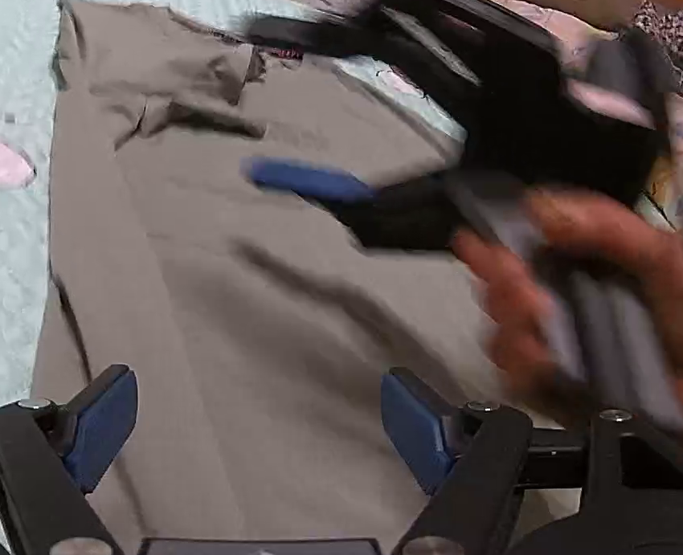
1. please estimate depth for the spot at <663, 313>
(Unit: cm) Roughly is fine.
19 centimetres.
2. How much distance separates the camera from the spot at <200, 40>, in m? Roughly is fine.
0.51 metres.
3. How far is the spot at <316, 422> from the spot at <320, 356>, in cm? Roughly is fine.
4 centimetres.
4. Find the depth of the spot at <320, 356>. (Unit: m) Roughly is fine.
0.28 metres.
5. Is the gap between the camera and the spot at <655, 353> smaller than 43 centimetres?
Yep.
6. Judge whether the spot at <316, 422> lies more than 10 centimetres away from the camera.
Yep.
